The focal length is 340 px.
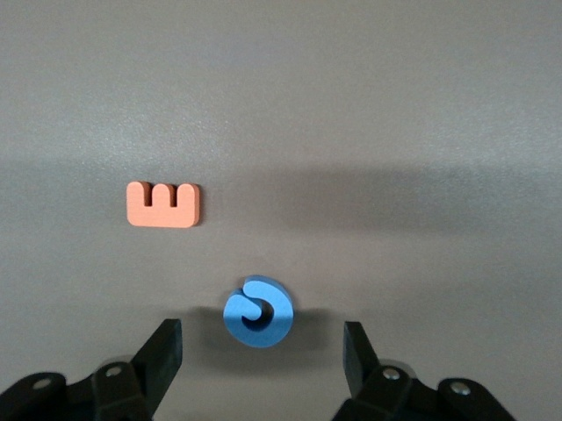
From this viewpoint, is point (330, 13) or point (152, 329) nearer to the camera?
point (330, 13)

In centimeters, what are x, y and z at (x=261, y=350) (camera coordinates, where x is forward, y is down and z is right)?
(16.9, 6.8, -1.1)

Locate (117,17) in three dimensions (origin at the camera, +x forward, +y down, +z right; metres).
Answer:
(0.152, -0.088, -0.075)

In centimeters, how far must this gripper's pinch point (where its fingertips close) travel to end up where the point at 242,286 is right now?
2.9

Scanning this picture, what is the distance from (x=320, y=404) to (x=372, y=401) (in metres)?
0.092

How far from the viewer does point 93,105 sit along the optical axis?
0.157 m

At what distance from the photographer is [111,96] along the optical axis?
0.512 feet

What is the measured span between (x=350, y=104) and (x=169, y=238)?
0.345 ft

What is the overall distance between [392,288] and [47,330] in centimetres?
17.4

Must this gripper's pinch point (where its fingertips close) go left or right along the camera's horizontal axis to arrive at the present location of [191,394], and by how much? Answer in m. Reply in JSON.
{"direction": "left", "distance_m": 0.037}

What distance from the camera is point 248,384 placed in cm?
17.2

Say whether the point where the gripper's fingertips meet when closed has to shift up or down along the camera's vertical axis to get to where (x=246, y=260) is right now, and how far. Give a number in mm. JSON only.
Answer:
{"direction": "up", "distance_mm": 40}

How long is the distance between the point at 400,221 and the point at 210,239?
9.1cm

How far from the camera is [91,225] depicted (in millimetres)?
164

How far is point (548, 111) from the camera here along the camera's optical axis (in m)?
0.152

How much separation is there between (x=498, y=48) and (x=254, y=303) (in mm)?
158

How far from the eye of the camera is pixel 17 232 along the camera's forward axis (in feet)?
0.542

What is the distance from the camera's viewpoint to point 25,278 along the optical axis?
0.551 feet

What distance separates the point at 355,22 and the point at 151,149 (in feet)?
0.356

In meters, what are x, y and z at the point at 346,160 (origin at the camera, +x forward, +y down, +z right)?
(0.157, -0.025, 0.029)

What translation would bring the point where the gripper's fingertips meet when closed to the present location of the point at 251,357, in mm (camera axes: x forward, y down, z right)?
(6, 10, -6)

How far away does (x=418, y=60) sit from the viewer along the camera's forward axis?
151 millimetres

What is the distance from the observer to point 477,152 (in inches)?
6.09
